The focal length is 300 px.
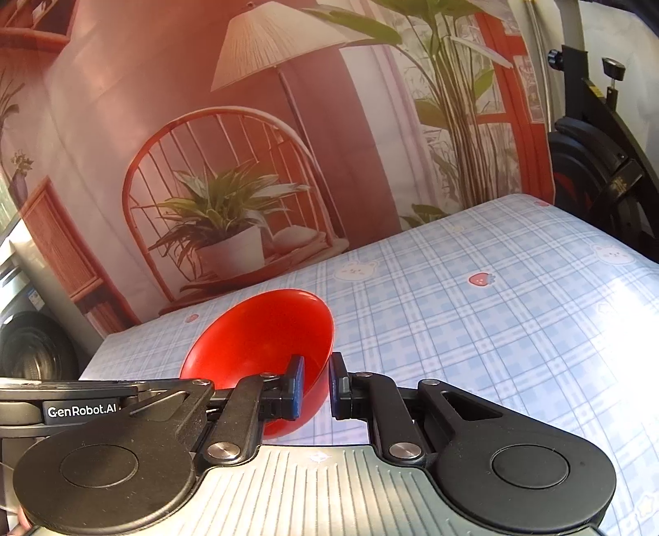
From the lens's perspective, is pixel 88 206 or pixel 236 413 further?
pixel 88 206

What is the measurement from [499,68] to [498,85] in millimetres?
38

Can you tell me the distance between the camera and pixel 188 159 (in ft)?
1.627

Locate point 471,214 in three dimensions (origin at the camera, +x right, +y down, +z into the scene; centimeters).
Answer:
(24.3, -11.5, 43.2)

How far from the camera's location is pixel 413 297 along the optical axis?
33.7cm

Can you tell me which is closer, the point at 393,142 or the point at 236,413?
the point at 236,413

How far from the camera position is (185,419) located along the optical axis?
0.066m

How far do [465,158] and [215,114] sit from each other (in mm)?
462

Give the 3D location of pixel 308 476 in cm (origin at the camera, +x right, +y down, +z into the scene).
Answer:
(-0.1, 3.5, 5.1)

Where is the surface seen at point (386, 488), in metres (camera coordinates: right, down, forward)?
(0.013, 0.036, 0.047)

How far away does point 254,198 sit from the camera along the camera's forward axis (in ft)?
1.788

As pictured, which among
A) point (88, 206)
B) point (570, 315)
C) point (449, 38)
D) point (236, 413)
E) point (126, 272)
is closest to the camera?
point (236, 413)

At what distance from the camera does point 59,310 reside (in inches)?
44.50

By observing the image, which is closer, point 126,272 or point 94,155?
point 94,155

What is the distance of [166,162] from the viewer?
0.494 metres

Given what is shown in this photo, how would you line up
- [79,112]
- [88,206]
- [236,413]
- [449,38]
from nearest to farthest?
[236,413] → [449,38] → [79,112] → [88,206]

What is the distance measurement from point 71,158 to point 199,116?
0.316 meters

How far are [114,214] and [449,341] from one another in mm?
646

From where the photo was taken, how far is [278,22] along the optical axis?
0.367 meters

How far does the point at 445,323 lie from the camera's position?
0.286 meters

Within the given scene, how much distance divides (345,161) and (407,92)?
0.172m

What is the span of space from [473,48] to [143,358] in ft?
2.637

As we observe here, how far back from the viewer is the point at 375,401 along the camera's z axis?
8.0 cm
